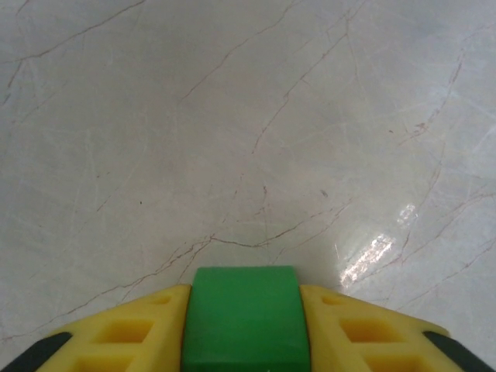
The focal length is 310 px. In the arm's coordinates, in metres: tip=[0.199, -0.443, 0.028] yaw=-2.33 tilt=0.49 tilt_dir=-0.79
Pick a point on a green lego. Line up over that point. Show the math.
Green lego: at (244, 317)
Where the gripper would land: (245, 302)
Error right in the image ≈ -0.001 m
Error up in the image ≈ -0.001 m
Image right, in the arm's axes = (cos(yaw), sin(yaw)) = (cos(-2.33), sin(-2.33)) = (-0.688, -0.725)
Image up, in the arm's axes = (-sin(yaw), cos(yaw)) = (0.725, -0.688)
Move = error right × image right + error up × image up = -0.001 × (-0.688, -0.725) + (-0.001) × (0.725, -0.688) = (0.000, 0.001) m
Target = tip + move = (0.199, -0.443) + (0.000, 0.001) = (0.199, -0.442) m
Distance to move = √(0.000² + 0.001²) = 0.001 m
Already lined up (within 0.02 m)? 0.001 < 0.02, so yes
